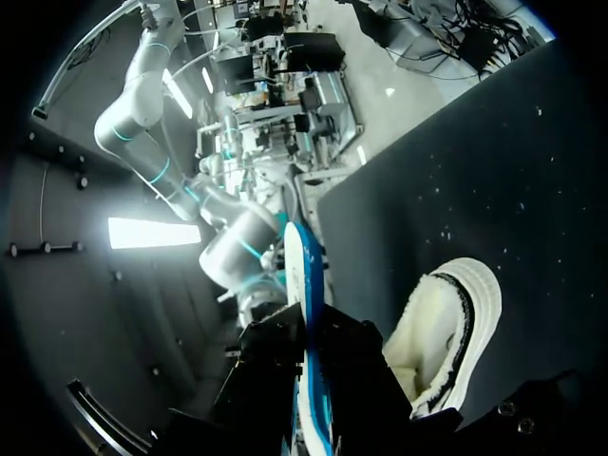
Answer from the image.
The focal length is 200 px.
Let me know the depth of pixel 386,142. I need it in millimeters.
Its depth is about 1274 millimeters.
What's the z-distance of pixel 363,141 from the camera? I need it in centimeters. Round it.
I'd say 158 centimeters.
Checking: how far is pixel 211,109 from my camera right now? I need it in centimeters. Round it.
Close to 366 centimeters.
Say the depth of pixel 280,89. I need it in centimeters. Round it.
It's roughly 191 centimeters from the lens.
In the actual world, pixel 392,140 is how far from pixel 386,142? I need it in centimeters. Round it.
~9 centimeters
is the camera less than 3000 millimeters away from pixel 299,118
yep
